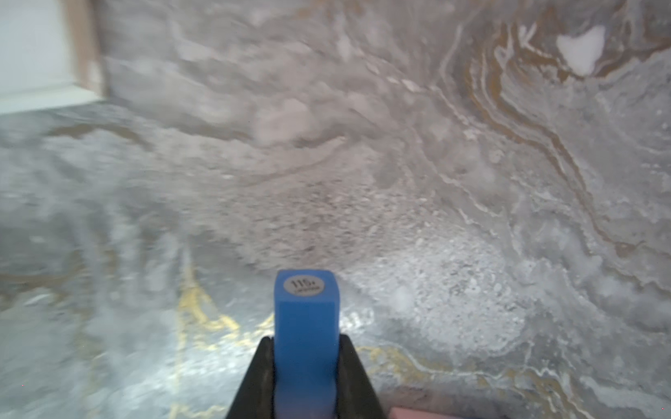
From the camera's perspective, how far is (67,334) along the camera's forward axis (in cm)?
10.9

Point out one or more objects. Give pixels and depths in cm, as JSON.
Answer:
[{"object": "lipstick", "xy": [305, 306], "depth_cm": 7.7}]

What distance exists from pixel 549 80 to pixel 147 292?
7.68 inches

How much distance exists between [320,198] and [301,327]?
5.4 cm

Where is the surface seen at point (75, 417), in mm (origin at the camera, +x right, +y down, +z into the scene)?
(-119, 89, 117)

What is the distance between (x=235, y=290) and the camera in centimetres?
11.9

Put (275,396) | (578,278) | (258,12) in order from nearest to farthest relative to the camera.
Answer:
(275,396)
(258,12)
(578,278)

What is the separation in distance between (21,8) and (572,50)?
0.681 ft

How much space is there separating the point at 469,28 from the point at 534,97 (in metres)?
0.04

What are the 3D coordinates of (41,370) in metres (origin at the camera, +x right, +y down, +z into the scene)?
(-0.130, 0.067, 0.110)

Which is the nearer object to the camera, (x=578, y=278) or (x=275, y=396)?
(x=275, y=396)

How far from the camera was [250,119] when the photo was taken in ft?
0.35

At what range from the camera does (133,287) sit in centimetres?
11.1

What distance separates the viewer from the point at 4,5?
72mm

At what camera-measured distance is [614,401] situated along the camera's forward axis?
16.7cm

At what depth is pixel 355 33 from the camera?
0.357 feet

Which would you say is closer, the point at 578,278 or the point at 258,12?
the point at 258,12

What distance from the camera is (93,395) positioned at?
0.382ft
